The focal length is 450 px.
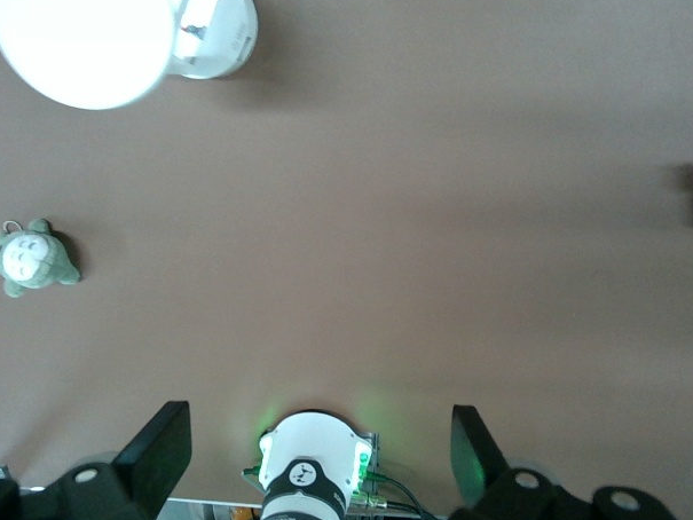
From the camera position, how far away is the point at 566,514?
99 millimetres

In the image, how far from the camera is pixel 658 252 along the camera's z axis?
1.844 ft

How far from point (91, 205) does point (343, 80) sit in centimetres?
37.7

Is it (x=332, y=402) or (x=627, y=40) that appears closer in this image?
(x=627, y=40)

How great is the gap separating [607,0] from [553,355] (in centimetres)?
44.9

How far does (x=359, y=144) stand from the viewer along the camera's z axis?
0.537 m

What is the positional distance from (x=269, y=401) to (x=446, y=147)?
0.478 meters

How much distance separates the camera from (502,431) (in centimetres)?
70.7

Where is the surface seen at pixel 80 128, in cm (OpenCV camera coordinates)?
(-33.4, -16.5, 55.6)

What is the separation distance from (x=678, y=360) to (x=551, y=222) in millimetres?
297

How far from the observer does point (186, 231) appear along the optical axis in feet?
1.981

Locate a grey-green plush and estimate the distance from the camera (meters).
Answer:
(32, 262), 0.574 meters

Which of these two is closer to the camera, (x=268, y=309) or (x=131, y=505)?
(x=131, y=505)

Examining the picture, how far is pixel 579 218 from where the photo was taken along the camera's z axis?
552 millimetres

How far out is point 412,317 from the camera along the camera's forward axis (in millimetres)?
632

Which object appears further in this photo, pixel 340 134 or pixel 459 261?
pixel 459 261

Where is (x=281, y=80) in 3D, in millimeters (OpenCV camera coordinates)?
(-75, -207, 513)

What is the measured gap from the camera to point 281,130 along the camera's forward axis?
53.7 cm
